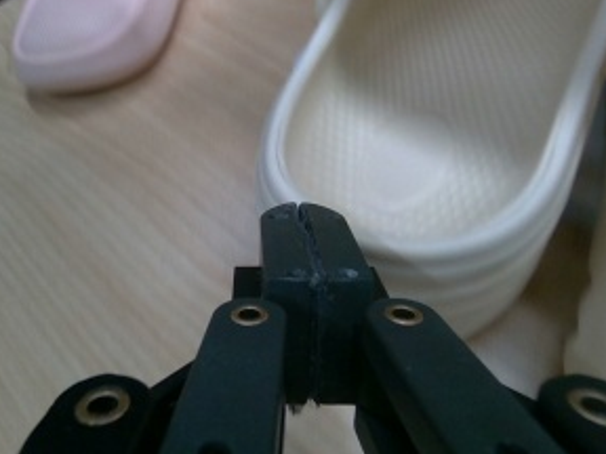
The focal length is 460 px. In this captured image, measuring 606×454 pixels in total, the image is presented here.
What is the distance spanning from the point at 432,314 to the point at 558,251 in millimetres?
111

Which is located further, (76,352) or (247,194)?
(247,194)

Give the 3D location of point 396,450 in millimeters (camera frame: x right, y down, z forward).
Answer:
(13, 32, 68)

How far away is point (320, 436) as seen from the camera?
0.140 metres

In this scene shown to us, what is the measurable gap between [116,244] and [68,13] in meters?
0.144

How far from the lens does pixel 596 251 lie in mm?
159

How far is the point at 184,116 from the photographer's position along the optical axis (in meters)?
0.225

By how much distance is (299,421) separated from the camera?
0.456ft

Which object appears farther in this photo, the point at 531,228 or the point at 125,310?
the point at 125,310

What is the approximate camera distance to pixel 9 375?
16.1cm

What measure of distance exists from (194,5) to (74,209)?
0.158 metres

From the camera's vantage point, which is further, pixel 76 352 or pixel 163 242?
pixel 163 242

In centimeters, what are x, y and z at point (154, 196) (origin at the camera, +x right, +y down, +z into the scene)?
(-6.6, -1.4, 19.9)

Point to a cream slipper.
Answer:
(436, 125)

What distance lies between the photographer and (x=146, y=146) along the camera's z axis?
0.216 meters

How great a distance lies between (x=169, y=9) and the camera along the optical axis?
0.258 m

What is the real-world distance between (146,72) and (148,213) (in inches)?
3.96

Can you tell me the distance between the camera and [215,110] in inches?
8.82
